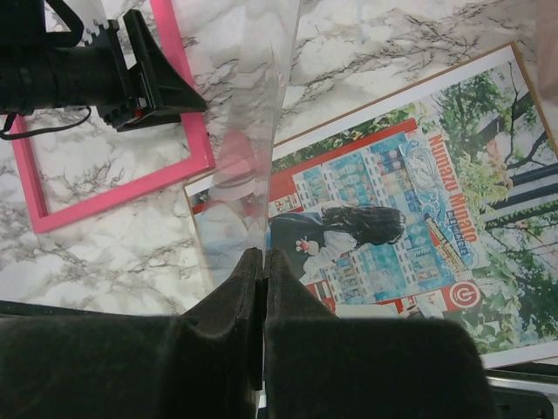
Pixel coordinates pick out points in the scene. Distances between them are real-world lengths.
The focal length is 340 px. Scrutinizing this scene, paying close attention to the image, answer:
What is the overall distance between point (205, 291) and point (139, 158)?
0.209 metres

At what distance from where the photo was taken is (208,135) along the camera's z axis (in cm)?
44.7

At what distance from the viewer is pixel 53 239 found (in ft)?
1.800

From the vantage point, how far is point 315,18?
1.295 feet

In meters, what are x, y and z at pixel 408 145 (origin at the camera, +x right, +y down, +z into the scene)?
(0.136, -0.070, 0.364)

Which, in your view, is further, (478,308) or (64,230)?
(64,230)

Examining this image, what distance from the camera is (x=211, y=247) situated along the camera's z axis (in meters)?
0.453

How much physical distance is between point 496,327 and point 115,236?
0.498 m

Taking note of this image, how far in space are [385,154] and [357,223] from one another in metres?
0.081

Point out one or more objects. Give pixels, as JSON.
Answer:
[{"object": "clear sheet", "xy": [262, 105]}]

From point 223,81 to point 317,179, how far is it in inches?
6.99

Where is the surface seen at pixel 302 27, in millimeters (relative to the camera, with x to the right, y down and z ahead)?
(25, -216, 400)

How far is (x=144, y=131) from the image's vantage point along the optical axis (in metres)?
0.480

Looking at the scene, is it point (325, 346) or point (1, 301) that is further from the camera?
point (1, 301)

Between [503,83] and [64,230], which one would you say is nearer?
[503,83]

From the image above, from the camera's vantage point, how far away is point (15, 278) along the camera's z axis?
583mm

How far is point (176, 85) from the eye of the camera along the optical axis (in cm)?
38.4

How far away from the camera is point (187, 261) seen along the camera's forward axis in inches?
18.39
